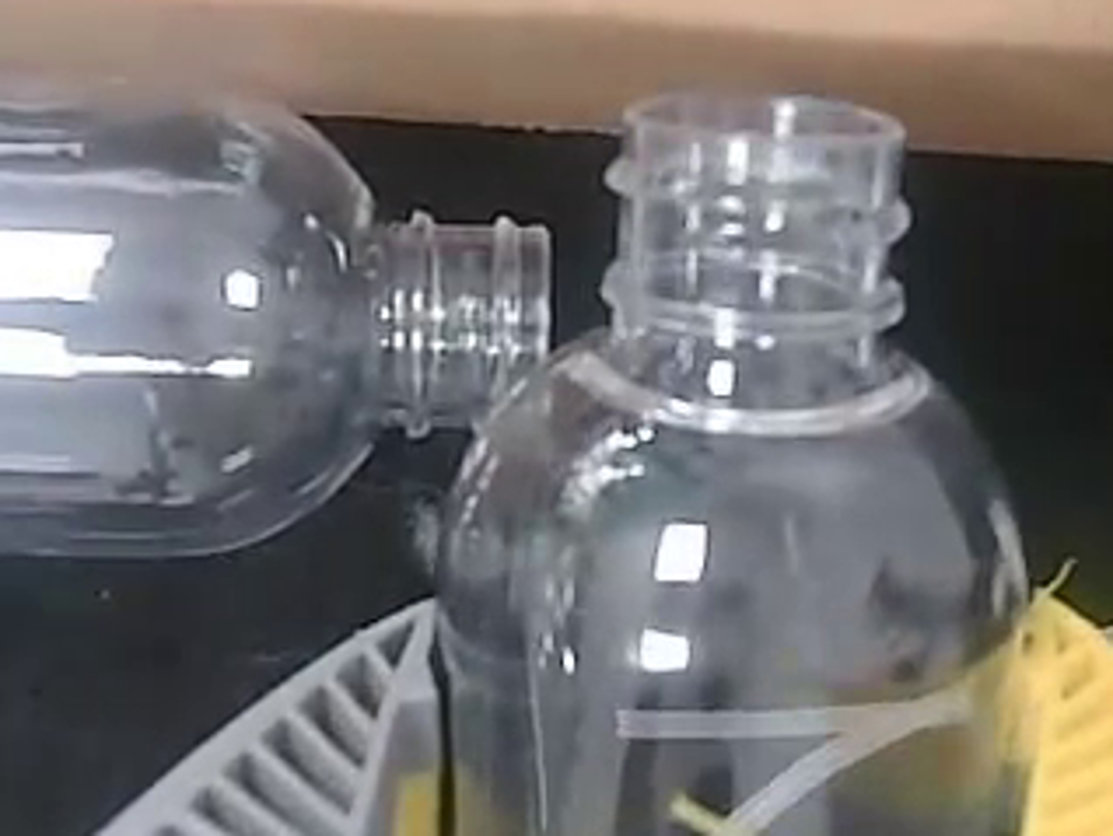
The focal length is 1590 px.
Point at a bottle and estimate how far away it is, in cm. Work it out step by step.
Position in the image: (733, 536)
Edge pixels: (448, 693), (998, 696)
Size in the image = √((998 - 448)² + (696 - 693)²) = 550 px
Actual size ≈ 3.9 cm
Distance = focal length · actual size / size in the image = 1590 · 3.9 / 550 = 11.3 cm
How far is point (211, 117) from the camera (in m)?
0.15
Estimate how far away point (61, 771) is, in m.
0.17
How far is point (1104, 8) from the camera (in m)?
0.11
